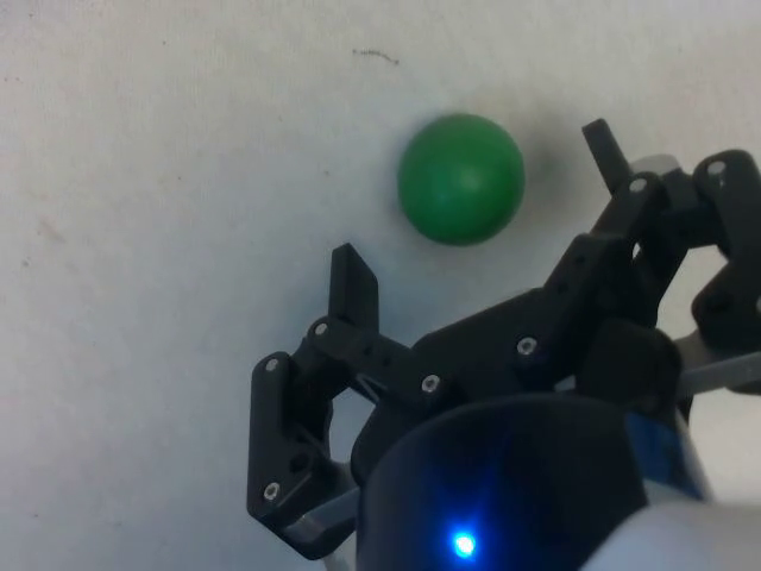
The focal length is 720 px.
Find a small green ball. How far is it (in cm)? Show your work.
Position in the image: (460, 179)
Edge pixels: (460, 114), (460, 244)
Size in pixels = 244 − 114 = 130 px
True size ≈ 4.4 cm
Distance from the camera = focal length × true size ÷ size in pixels = 720 × 4.4 ÷ 130 = 24.4 cm
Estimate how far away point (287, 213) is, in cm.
27.2
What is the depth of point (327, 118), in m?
0.251
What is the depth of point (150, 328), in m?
0.296
